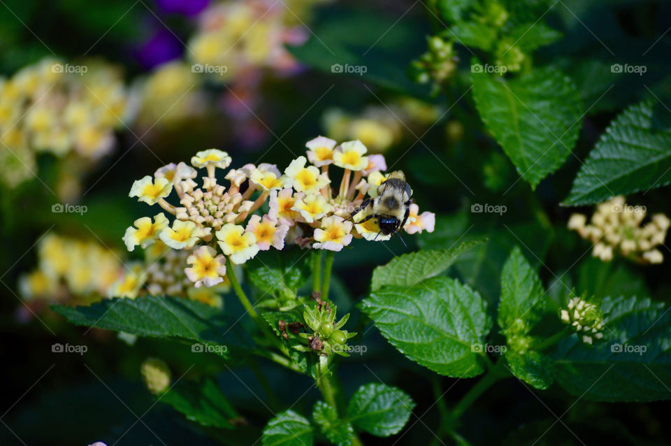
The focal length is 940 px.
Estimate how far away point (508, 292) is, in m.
0.187
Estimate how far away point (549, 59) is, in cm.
23.5
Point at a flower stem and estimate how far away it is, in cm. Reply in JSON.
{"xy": [327, 274], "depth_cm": 18.2}
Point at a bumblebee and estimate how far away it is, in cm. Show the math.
Pixel: (388, 205)
Endpoints: (377, 233), (405, 175)
Size in the image = √((405 − 377)² + (233 − 175)²) = 64 px
Actual size ≈ 1.2 cm
Distance from the camera = focal length × actual size ÷ size in the image = 940 × 1.2 ÷ 64 = 17.6 cm
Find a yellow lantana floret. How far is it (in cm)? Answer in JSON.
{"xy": [145, 231], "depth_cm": 17.8}
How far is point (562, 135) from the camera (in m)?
0.202
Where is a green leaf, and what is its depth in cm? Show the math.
Pixel: (154, 319)
Endpoints: (52, 307), (233, 332)
Size in the image = √((233 − 52)² + (332 − 307)²) = 183 px
Actual size ≈ 3.6 cm
Distance from the camera = focal length × actual size ÷ size in the image = 940 × 3.6 ÷ 183 = 18.5 cm
